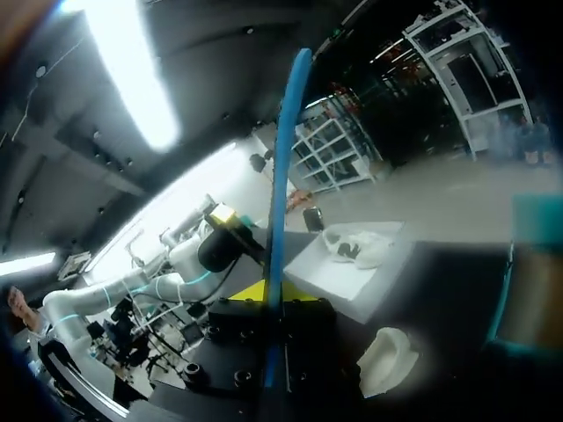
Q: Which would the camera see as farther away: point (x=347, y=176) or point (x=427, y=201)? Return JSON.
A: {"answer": "point (x=347, y=176)"}
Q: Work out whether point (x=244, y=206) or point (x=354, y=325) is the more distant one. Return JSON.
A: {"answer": "point (x=244, y=206)"}
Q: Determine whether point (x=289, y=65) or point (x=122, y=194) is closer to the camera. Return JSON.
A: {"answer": "point (x=289, y=65)"}
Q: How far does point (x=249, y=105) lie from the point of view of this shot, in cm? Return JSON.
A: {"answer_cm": 440}
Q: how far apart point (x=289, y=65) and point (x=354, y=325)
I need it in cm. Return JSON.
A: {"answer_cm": 408}
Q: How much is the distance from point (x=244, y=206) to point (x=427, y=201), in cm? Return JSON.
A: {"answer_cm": 399}
